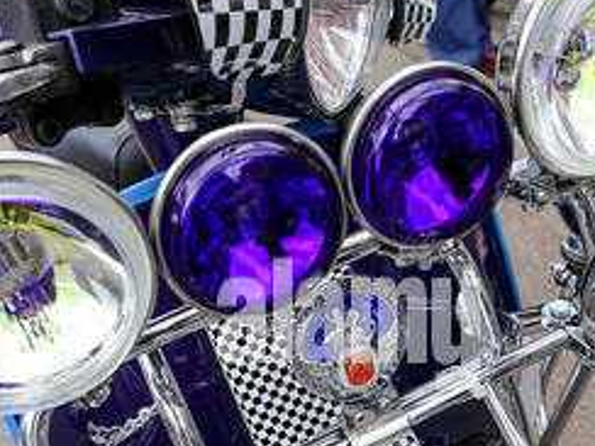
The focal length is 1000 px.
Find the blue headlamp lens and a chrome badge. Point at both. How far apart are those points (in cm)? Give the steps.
Blue headlamp lens: at (247, 220), depth ≈ 57.6 cm
Chrome badge: at (349, 339), depth ≈ 72.7 cm
Difference in the image plane ≈ 8.9 cm
Depth difference = 72.7 − 57.6 = 15.1 cm
Straight-line distance = √(difference in the image plane² + depth difference²) = √(8.9² + 15.1²) = 17.5 cm
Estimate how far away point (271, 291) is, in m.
0.610
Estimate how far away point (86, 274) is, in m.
0.543
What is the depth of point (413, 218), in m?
0.644
